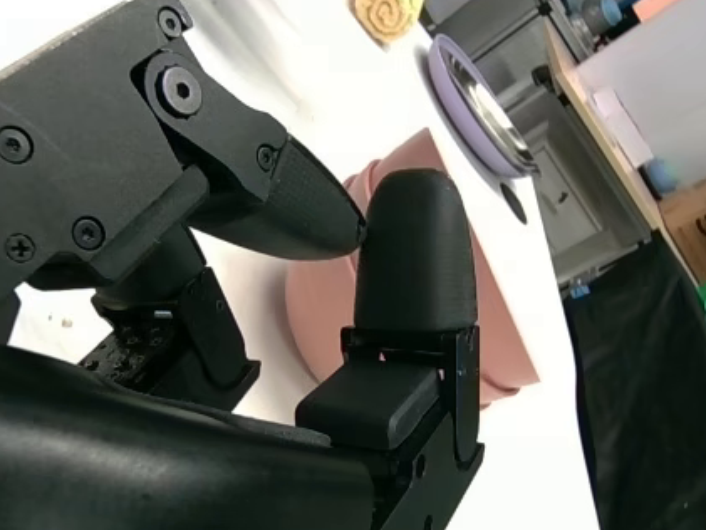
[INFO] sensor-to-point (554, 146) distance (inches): 76.4
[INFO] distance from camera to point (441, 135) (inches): 26.4
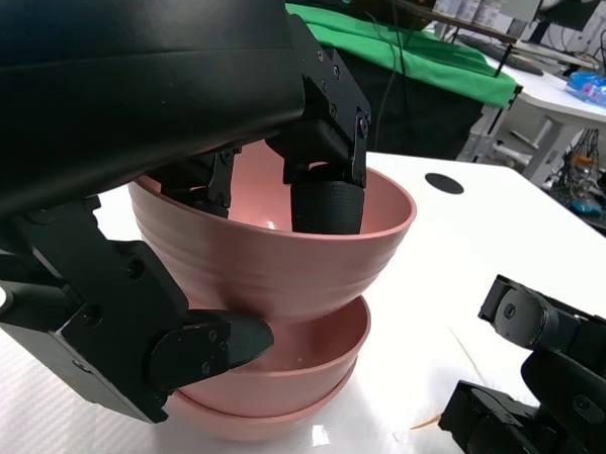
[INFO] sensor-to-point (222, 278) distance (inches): 4.8
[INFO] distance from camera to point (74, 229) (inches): 2.9
